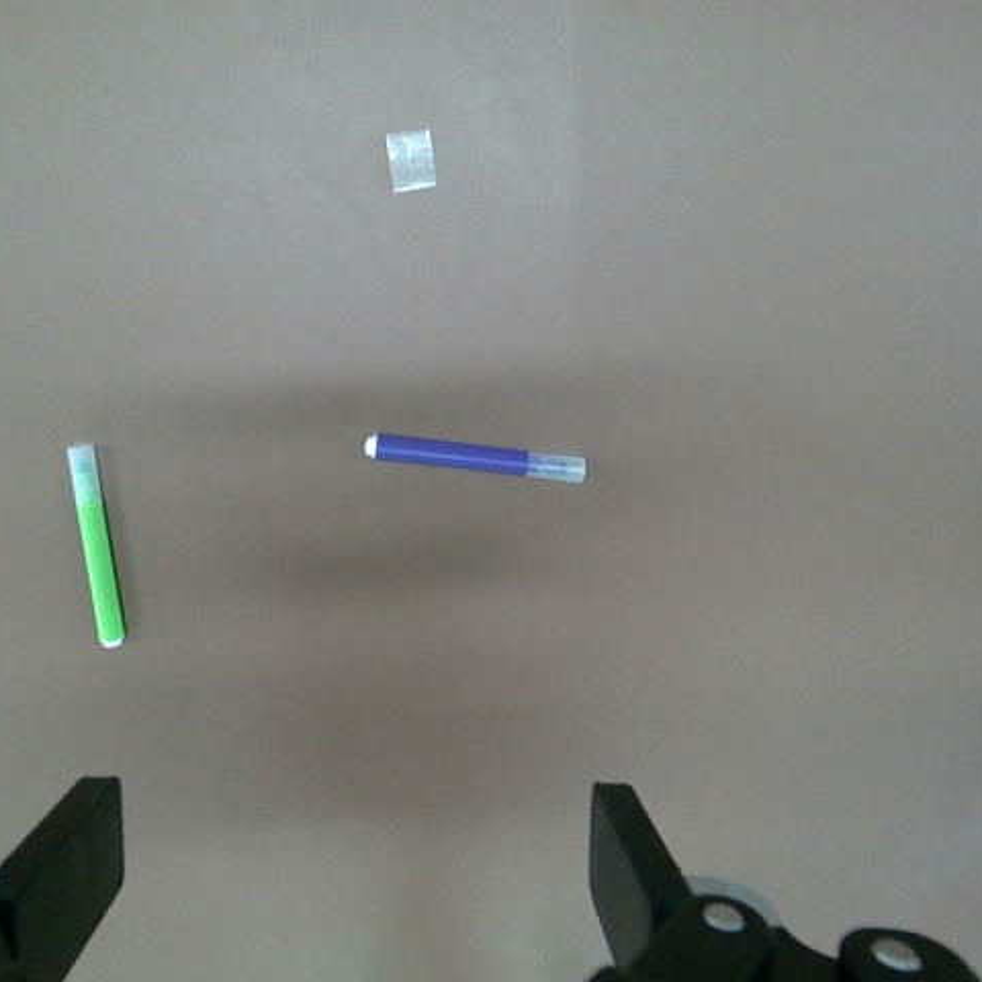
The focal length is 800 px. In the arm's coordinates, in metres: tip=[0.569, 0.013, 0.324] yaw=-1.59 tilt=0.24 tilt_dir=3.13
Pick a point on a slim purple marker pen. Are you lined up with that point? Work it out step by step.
Slim purple marker pen: at (391, 449)
Where the gripper would land: (389, 426)
Gap right in the picture ≈ 0.000 m
Gap up in the picture ≈ -0.013 m
Picture right, in the arm's axes = (cos(yaw), sin(yaw)) = (cos(-1.59), sin(-1.59)) = (-0.019, -1.000)
Picture up, in the arm's axes = (-sin(yaw), cos(yaw)) = (1.000, -0.019)
Move = gap right × picture right + gap up × picture up = 0.000 × (-0.019, -1.000) + (-0.013) × (1.000, -0.019) = (-0.013, 0.000) m
Target = tip + move = (0.569, 0.013) + (-0.013, 0.000) = (0.556, 0.013) m
Length of the move = √((-0.013)² + 0.000²) = 0.013 m
Lined up (within 0.02 m)? 0.013 < 0.02, so yes
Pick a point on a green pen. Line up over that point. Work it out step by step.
Green pen: at (105, 594)
Where the gripper would land: (389, 426)
Gap right in the picture ≈ -0.183 m
Gap up in the picture ≈ -0.104 m
Picture right, in the arm's axes = (cos(yaw), sin(yaw)) = (cos(-1.59), sin(-1.59)) = (-0.019, -1.000)
Picture up, in the arm's axes = (-sin(yaw), cos(yaw)) = (1.000, -0.019)
Move = gap right × picture right + gap up × picture up = -0.183 × (-0.019, -1.000) + (-0.104) × (1.000, -0.019) = (-0.101, 0.185) m
Target = tip + move = (0.569, 0.013) + (-0.101, 0.185) = (0.468, 0.198) m
Length of the move = √((-0.101)² + 0.185²) = 0.211 m
Lined up to begin with (within 0.02 m)? 0.211 ≥ 0.02, so no
